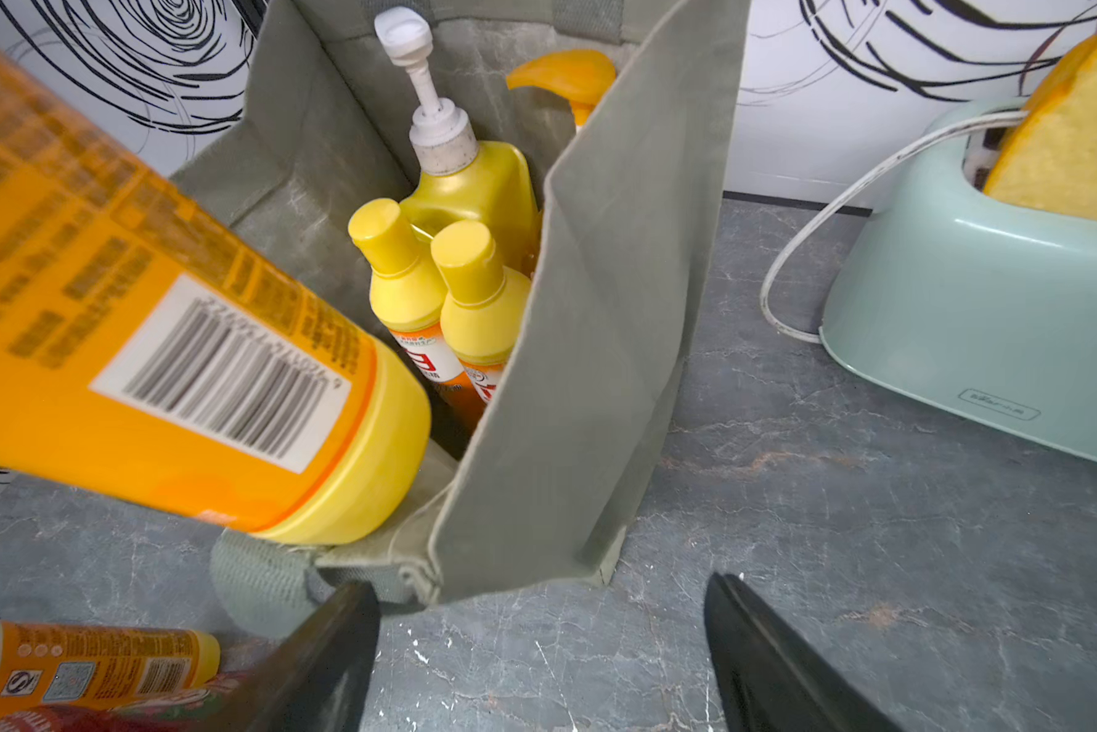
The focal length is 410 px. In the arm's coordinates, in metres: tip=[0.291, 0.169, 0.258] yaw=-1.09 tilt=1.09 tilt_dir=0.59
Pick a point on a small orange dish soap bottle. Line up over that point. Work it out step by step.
Small orange dish soap bottle: at (172, 376)
Where the gripper would land: (608, 652)
Error right in the image: about -0.061 m
Error up in the image: about 0.028 m
Image right, in the arm's axes = (cos(yaw), sin(yaw)) = (cos(-1.09), sin(-1.09)) = (0.462, -0.887)
Image up, in the arm's axes = (-sin(yaw), cos(yaw)) = (0.887, 0.462)
Move = error right * image right + error up * image up = -0.061 * (0.462, -0.887) + 0.028 * (0.887, 0.462) = (-0.003, 0.067) m
New position = tip + move = (0.291, 0.169) + (-0.003, 0.067) = (0.288, 0.236) m
Distance to move = sqrt((-0.003)^2 + 0.067^2) = 0.067 m
Lined up before moving (within 0.02 m)? 0.067 >= 0.02, so no
